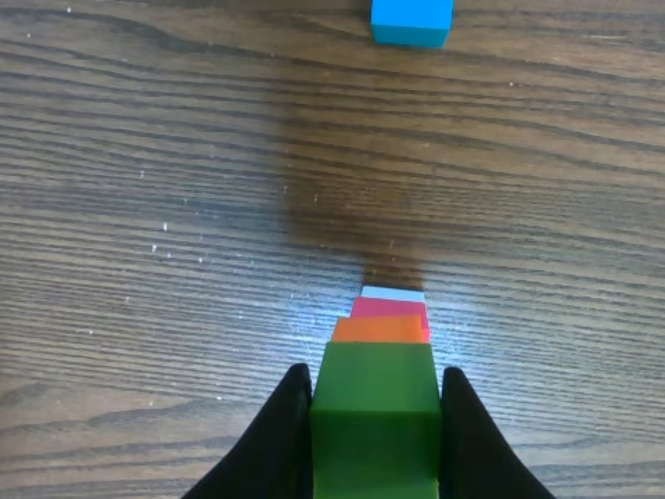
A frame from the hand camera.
<question>Can you tell how far the green cube @ (374, 417) is from the camera? Measure in cm.</question>
<answer>7.9</answer>
<question>Is the distance from the camera to the orange cube @ (380, 329) smaller than the distance from the camera to the blue cube @ (412, 21)?</question>
<answer>Yep.</answer>
<question>Length of the straight line joining the blue cube @ (412, 21) and the orange cube @ (380, 329)? Measure in cm.</question>
<answer>9.9</answer>
<question>How much is the distance from the surface at (118, 239) to the green cube @ (374, 417)? Measure in cm.</question>
<answer>16.0</answer>
<question>What's the 3D distance the surface at (385, 469) to the surface at (142, 230)? Measure in cm.</question>
<answer>15.6</answer>
<question>how far away is the surface at (135, 125) from the camera in this shot
Measure in cm.</question>
<answer>19.0</answer>
